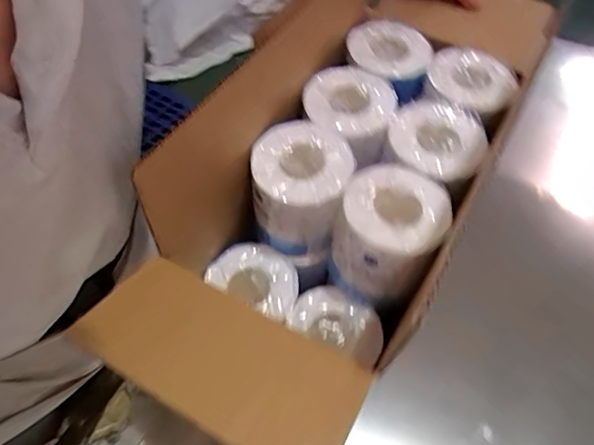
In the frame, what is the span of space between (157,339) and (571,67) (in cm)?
139.5

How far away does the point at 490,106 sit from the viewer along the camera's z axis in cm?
50.3

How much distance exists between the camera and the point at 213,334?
34.6 cm

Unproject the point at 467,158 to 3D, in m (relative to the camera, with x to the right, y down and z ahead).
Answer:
(0.166, -0.062, 0.465)

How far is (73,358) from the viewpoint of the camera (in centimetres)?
44.9

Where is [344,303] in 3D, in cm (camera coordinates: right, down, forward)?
(4.7, 8.1, 48.2)

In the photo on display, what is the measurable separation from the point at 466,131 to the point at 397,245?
0.538 feet

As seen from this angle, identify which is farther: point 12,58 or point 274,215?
point 274,215

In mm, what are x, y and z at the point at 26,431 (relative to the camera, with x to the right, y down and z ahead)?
(-265, 205, 470)

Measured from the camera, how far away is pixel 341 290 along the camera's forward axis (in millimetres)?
486

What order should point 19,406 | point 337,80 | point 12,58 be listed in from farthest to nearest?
point 337,80 > point 19,406 > point 12,58

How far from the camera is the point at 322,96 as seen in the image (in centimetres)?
49.5

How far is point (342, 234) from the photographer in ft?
1.41

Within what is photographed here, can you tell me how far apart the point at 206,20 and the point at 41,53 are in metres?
1.88

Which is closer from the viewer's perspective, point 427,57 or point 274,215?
point 274,215

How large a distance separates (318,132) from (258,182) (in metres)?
0.09

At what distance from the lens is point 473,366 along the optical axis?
80.4 centimetres

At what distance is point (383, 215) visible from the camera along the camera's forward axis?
42.0 cm

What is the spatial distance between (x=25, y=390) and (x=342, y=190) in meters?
0.34

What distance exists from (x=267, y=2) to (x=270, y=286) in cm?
174.7

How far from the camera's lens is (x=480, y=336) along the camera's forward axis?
81.7 centimetres

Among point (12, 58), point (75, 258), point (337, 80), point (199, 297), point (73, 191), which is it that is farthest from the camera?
point (337, 80)

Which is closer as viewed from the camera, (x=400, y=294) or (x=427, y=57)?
(x=400, y=294)
